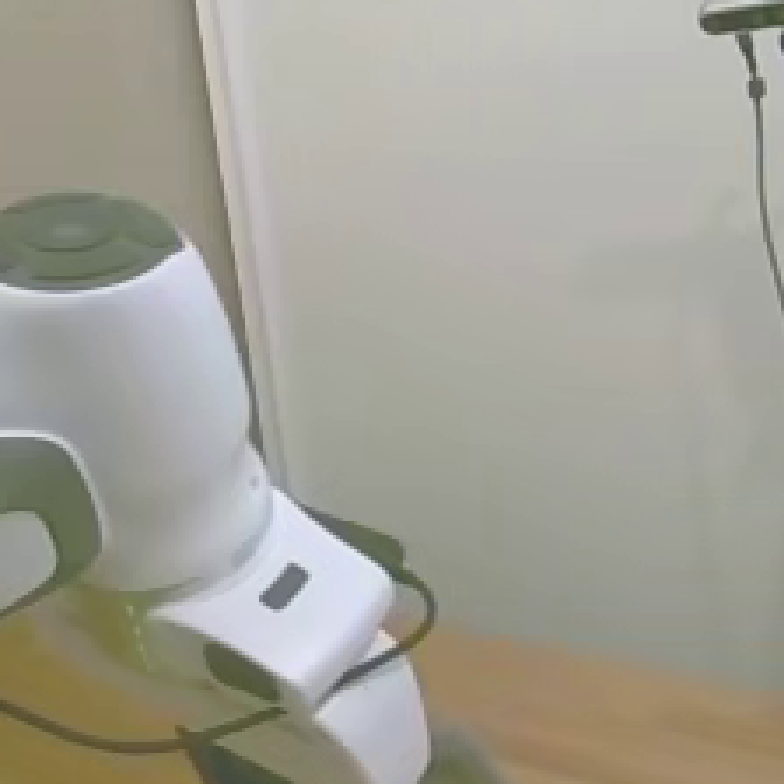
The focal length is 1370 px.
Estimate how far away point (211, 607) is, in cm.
51.1
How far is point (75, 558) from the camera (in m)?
0.46
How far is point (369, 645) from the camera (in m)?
0.53
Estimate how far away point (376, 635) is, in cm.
53.6
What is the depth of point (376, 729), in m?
0.53
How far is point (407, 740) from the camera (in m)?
0.55
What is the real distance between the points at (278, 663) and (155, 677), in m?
0.11
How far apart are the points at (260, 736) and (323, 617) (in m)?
0.09
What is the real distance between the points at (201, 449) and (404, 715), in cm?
14.4
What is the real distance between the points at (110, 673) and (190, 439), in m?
0.19
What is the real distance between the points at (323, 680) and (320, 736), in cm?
4.7
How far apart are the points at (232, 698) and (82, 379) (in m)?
0.18
